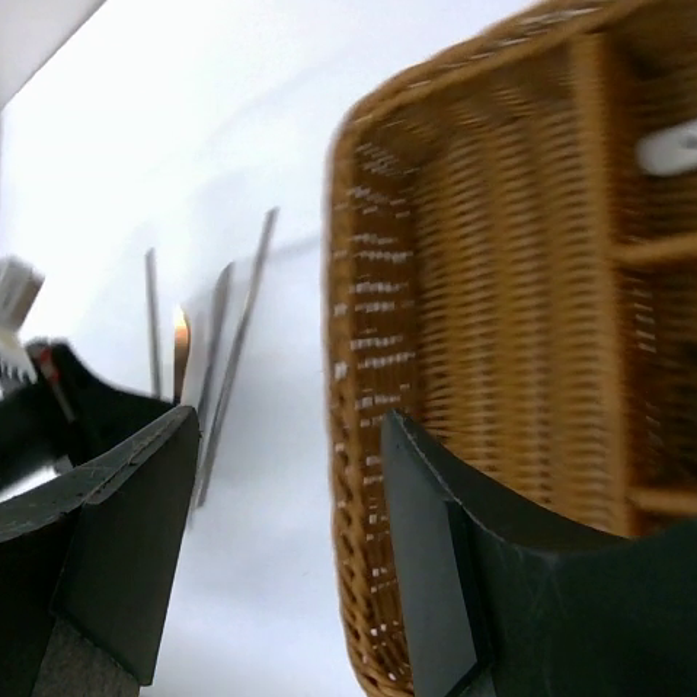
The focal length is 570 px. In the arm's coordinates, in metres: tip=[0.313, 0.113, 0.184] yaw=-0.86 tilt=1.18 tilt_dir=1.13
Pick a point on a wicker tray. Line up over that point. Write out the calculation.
Wicker tray: at (524, 284)
Spot straight below the gripper: (544, 419)
Gap right in the image ≈ -0.006 m
Gap up in the image ≈ 0.065 m
Image right, in the arm's axes = (cos(yaw), sin(yaw)) = (cos(-0.86), sin(-0.86)) = (0.652, -0.758)
Image up, in the arm's axes = (-sin(yaw), cos(yaw)) = (0.758, 0.652)
Move = gap right × image right + gap up × image up = -0.006 × (0.652, -0.758) + 0.065 × (0.758, 0.652) = (0.045, 0.047) m
New position = tip + move = (0.313, 0.113) + (0.045, 0.047) = (0.358, 0.160) m
Length of the move = √(0.045² + 0.047²) = 0.065 m
Lined up before the move (within 0.02 m)? 0.065 ≥ 0.02, so no
